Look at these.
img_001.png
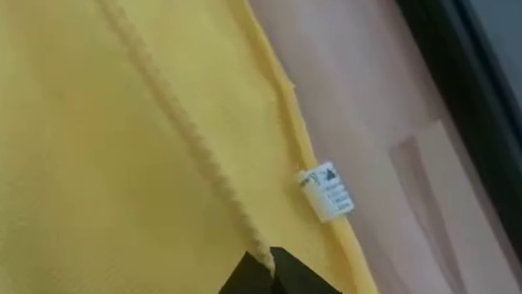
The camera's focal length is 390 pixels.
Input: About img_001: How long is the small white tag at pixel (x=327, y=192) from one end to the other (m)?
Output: I'd say 0.022 m.
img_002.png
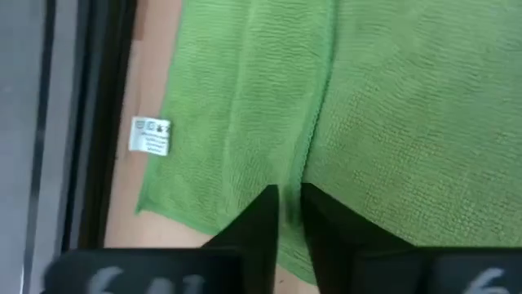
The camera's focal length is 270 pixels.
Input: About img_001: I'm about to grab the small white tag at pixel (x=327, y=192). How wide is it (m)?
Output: It's about 0.015 m across.
